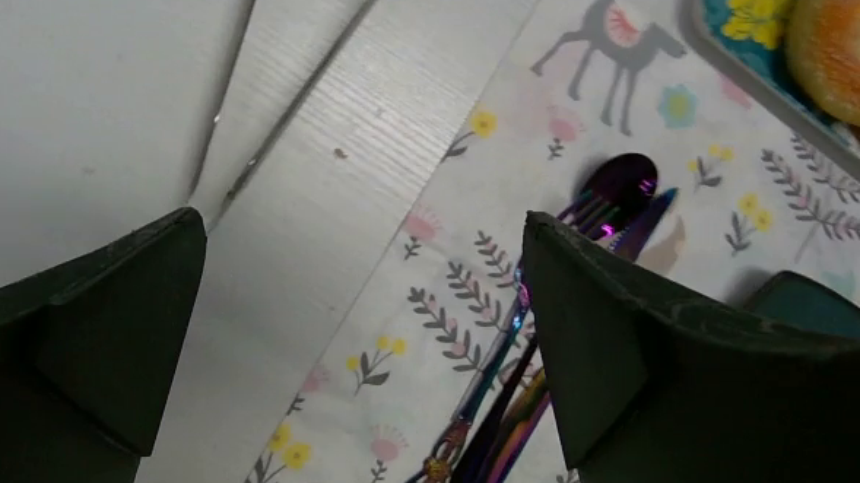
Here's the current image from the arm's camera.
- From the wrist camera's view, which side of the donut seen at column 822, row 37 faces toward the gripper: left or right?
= left
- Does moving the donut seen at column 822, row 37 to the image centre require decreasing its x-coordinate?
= yes
